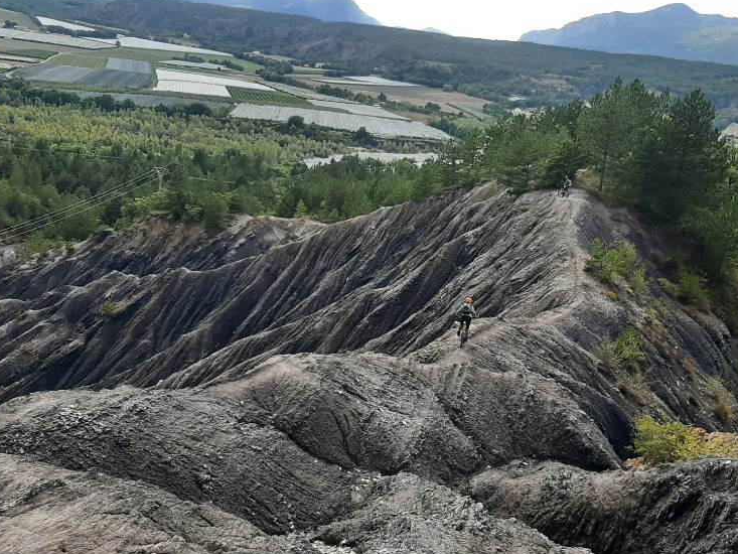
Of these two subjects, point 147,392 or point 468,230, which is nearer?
point 147,392

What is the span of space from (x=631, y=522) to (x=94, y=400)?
719 inches

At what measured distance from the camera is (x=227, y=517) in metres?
18.7

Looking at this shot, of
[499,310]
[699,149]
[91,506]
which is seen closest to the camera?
[91,506]

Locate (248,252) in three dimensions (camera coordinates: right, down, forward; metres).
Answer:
(-14.38, -2.96, 77.04)

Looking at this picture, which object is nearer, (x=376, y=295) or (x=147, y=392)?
(x=147, y=392)

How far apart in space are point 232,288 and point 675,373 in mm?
48957

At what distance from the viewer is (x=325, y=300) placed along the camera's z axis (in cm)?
5988

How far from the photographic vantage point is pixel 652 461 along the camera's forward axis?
23.6 m

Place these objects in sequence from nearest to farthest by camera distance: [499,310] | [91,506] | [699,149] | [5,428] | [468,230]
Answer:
1. [91,506]
2. [5,428]
3. [499,310]
4. [699,149]
5. [468,230]

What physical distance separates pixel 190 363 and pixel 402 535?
45076mm

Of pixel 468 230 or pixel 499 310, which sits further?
pixel 468 230

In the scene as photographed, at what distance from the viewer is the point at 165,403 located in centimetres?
2263

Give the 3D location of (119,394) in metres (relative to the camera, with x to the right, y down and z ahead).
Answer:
(-9.13, 4.32, 24.04)

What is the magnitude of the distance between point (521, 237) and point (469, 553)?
103 ft

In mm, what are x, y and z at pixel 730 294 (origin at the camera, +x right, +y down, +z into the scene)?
(26269, 1286, 43571)

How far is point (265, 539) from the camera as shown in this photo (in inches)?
706

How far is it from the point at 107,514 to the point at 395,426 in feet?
32.9

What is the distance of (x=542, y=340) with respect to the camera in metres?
28.8

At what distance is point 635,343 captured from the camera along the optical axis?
3023cm

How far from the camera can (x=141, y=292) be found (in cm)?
7022

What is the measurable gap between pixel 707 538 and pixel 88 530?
16.6 meters

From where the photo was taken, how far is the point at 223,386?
25219 millimetres
